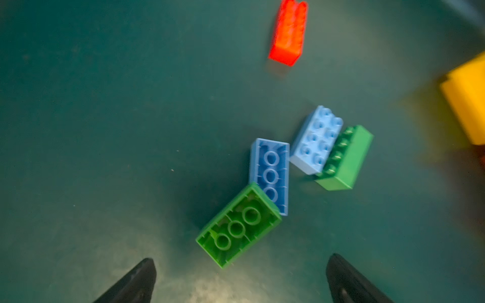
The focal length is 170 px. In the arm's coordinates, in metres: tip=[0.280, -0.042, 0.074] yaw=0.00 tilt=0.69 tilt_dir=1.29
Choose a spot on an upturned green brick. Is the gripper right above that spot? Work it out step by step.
Upturned green brick: at (239, 228)
Going straight down, the gripper lands at: (224, 244)
Error right in the picture ≈ 0.011 m
Error up in the picture ≈ 0.012 m
Picture right, in the arm's axes = (cos(yaw), sin(yaw)) = (cos(0.00), sin(0.00)) = (1.000, 0.000)
Picture up, in the arm's axes = (-sin(yaw), cos(yaw)) = (0.000, 1.000)
Move = error right · picture right + error up · picture up = 0.011 · (1.000, 0.000) + 0.012 · (0.000, 1.000) = (0.011, 0.012) m
Target = tip + move = (0.280, -0.042) + (0.011, 0.012) = (0.291, -0.030) m
Length of the move = √(0.011² + 0.012²) = 0.016 m
Lined up (within 0.02 m)? 0.016 < 0.02, so yes
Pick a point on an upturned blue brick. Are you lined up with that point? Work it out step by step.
Upturned blue brick: at (271, 175)
Going straight down, the gripper lands at: (224, 244)
Error right in the picture ≈ 0.045 m
Error up in the picture ≈ 0.054 m
Picture right, in the arm's axes = (cos(yaw), sin(yaw)) = (cos(0.00), sin(0.00)) = (1.000, 0.000)
Picture up, in the arm's axes = (-sin(yaw), cos(yaw)) = (0.000, 1.000)
Move = error right · picture right + error up · picture up = 0.045 · (1.000, 0.000) + 0.054 · (0.000, 1.000) = (0.045, 0.054) m
Target = tip + move = (0.280, -0.042) + (0.045, 0.054) = (0.325, 0.012) m
Length of the move = √(0.045² + 0.054²) = 0.070 m
Lined up (within 0.02 m)? 0.070 ≥ 0.02, so no
